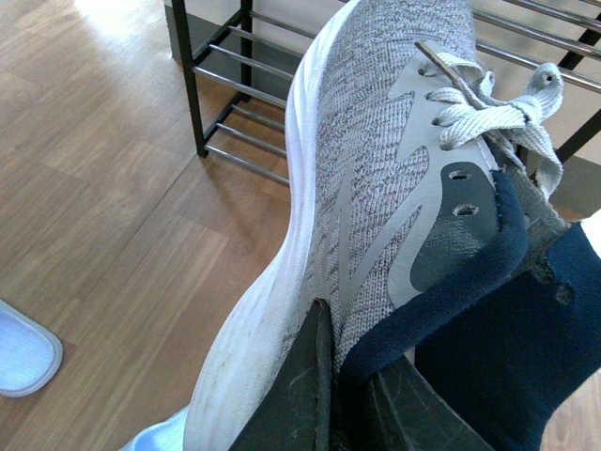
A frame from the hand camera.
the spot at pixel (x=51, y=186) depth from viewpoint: 25.8 in
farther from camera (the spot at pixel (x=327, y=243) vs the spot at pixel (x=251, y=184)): the spot at pixel (x=251, y=184)
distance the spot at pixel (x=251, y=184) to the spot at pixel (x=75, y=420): 17.3 in
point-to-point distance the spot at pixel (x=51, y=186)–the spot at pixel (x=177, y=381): 16.4 in
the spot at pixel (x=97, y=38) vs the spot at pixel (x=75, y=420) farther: the spot at pixel (x=97, y=38)
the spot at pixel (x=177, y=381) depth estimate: 20.3 in
